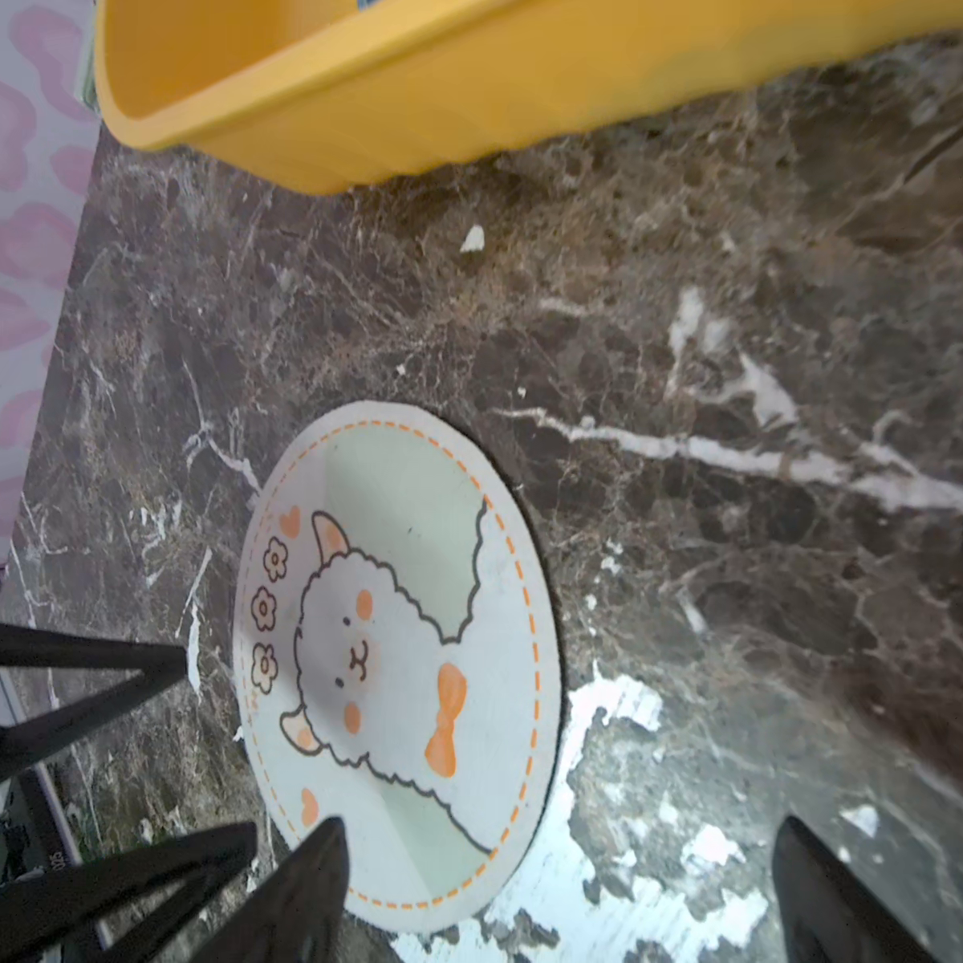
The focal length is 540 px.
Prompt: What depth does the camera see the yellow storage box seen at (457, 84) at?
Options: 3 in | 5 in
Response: 5 in

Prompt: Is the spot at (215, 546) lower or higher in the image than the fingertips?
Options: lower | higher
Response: higher

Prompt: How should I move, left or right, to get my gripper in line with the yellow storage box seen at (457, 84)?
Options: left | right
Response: left

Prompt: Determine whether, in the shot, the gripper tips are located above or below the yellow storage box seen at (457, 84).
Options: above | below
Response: below

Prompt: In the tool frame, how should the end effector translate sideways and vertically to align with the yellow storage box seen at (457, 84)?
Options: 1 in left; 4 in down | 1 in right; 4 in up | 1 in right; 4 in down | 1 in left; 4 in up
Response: 1 in left; 4 in up

